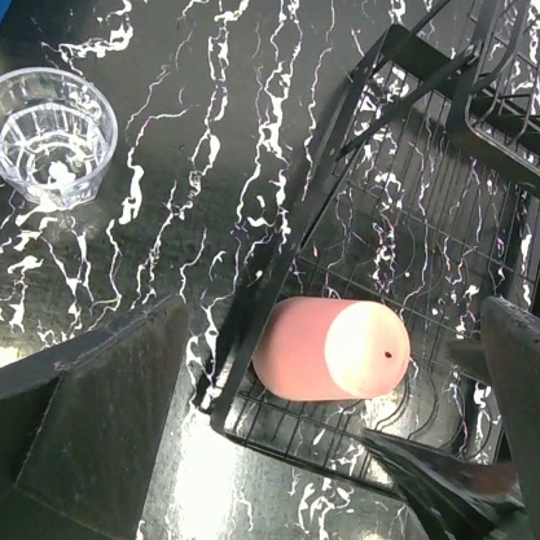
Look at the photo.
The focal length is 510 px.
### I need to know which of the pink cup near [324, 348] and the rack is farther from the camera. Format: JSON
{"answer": "rack"}

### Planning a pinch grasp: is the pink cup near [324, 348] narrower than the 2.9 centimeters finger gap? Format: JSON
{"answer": false}

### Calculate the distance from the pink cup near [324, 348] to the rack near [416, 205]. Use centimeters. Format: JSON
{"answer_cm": 26.9}

